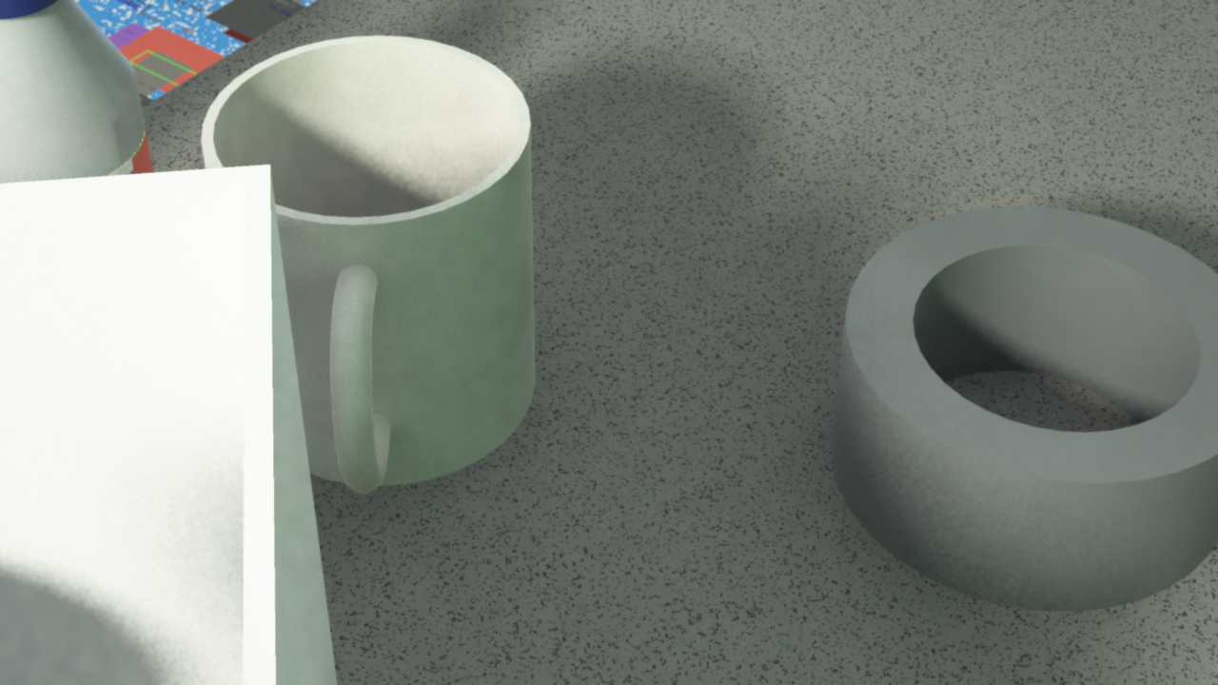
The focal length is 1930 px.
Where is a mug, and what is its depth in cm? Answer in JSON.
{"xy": [399, 267], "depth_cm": 48.8}
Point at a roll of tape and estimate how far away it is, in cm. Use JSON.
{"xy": [1011, 478], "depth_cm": 47.8}
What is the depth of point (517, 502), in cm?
53.3
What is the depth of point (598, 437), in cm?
55.3
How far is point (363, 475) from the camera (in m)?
0.485
